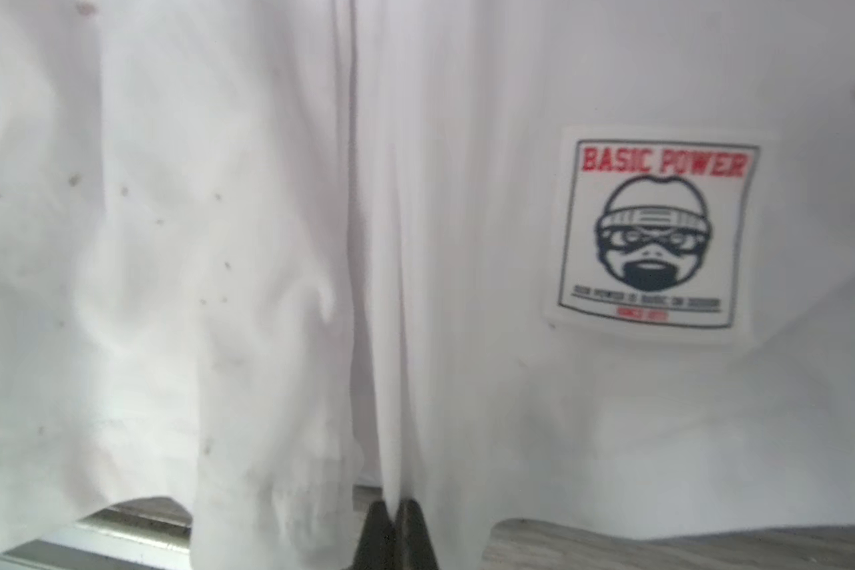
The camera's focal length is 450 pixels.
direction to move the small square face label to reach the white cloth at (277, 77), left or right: left
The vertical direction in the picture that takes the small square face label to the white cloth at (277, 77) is up.
